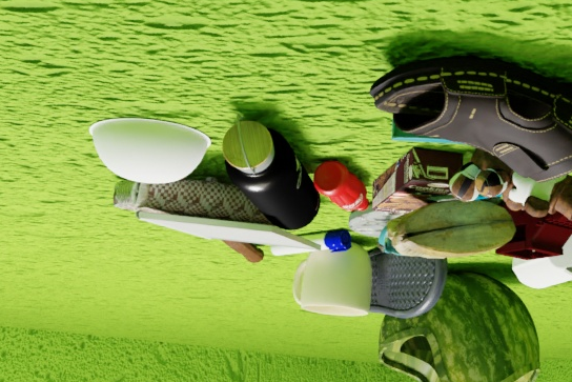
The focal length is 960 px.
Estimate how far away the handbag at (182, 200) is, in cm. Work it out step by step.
Edge pixels: (113, 201), (265, 215)
Real span parallel to the image plane ~ 16.7 cm
Apparent span = sqrt((265 - 113)**2 + (215 - 201)**2) = 153 px
Depth = focal length * real span / apparent span = 960 * 16.7 / 153 = 104.8 cm
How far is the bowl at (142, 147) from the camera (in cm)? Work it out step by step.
Edge pixels: (88, 130), (211, 142)
Real span parallel to the image plane ~ 11.5 cm
Apparent span = sqrt((211 - 88)**2 + (142 - 130)**2) = 124 px
Depth = focal length * real span / apparent span = 960 * 11.5 / 124 = 89.0 cm
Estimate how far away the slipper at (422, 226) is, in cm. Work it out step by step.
Edge pixels: (353, 230), (507, 211)
Real span parallel to the image plane ~ 18.2 cm
Apparent span = sqrt((507 - 353)**2 + (230 - 211)**2) = 155 px
Depth = focal length * real span / apparent span = 960 * 18.2 / 155 = 112.7 cm
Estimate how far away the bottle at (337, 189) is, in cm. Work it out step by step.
Edge pixels: (317, 165), (365, 209)
Real span parallel to the image plane ~ 6.7 cm
Apparent span = sqrt((365 - 317)**2 + (209 - 165)**2) = 65 px
Depth = focal length * real span / apparent span = 960 * 6.7 / 65 = 99.0 cm
